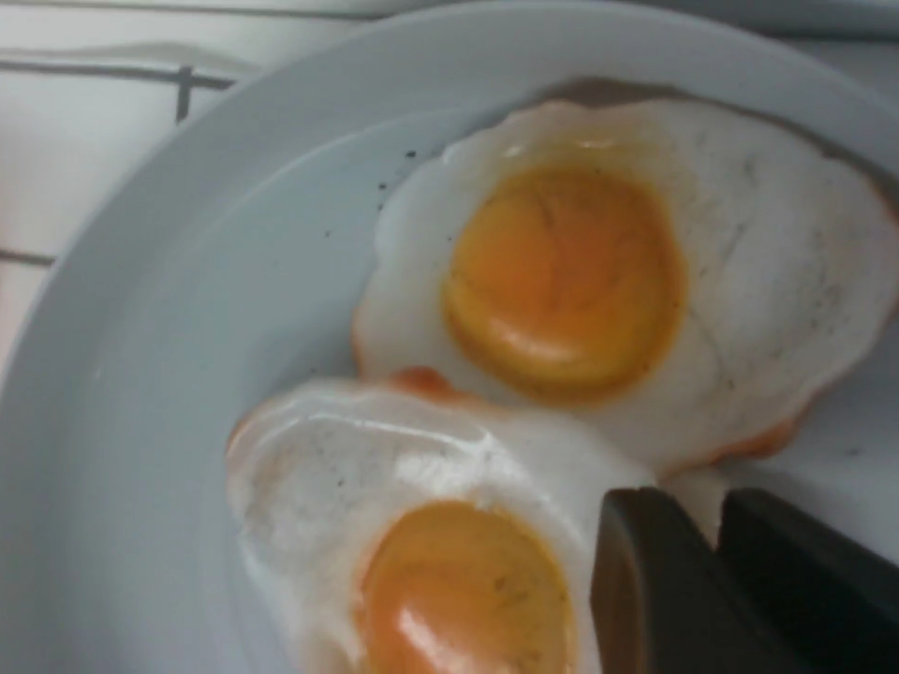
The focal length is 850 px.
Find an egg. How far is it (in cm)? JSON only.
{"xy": [640, 277], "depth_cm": 13.5}
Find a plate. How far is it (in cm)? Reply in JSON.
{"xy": [190, 316], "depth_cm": 17.9}
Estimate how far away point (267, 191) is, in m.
0.17
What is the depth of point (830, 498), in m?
0.14
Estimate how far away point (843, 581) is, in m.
0.09
